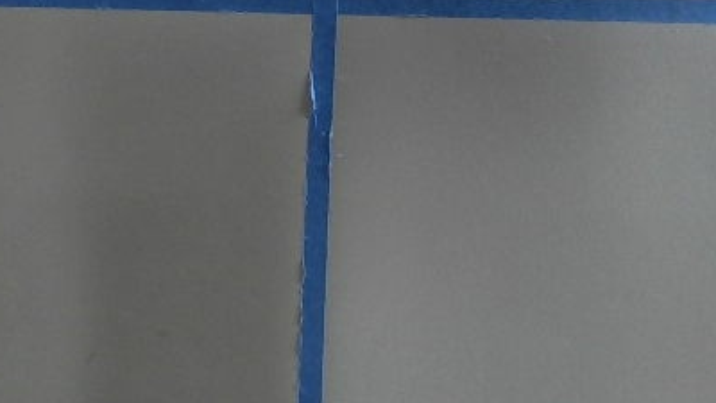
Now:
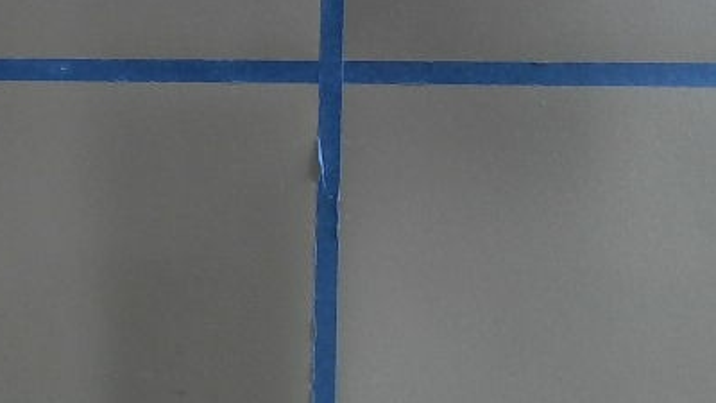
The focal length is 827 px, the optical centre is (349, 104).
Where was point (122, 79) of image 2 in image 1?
[105, 6]
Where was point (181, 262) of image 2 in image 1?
[165, 199]
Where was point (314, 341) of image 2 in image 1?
[302, 283]
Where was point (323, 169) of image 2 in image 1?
[315, 104]
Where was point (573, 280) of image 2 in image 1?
[575, 224]
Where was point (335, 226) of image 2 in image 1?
[327, 164]
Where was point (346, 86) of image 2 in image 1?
[341, 18]
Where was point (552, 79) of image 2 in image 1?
[559, 13]
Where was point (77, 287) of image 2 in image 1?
[57, 223]
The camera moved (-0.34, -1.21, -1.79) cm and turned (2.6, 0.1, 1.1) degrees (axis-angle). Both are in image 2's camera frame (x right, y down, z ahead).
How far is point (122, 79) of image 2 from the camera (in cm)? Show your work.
In image 1: (105, 6)
Lens distortion: small
Without the rotation = (105, 6) rotated by (-2.6, -0.1, -1.1) degrees = (103, 49)
Shift in y = 49 - 79 = -30 px
Pixels from centre = 49 - 104 = -55 px
Depth = (focal length * move down - pixels from centre * move ahead) / shift = (827 * (-1.21) - (-55) * (-1.79)) / (-30) = (-1000.67 - 98.45) / (-30) = -1099.12 / (-30) = 36.6 cm
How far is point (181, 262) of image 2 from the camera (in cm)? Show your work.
In image 1: (165, 199)
Lens distortion: small
Without the rotation = (165, 199) rotated by (-2.6, -0.1, -1.1) degrees = (165, 241)
Shift in y = 241 - 262 = -21 px
Pixels from centre = 241 - 104 = 137 px
Depth = (focal length * move down - pixels from centre * move ahead) / shift = (827 * (-1.21) - 137 * (-1.79)) / (-21) = (-1000.67 - (-245.23)) / (-21) = -755.44 / (-21) = 36.0 cm
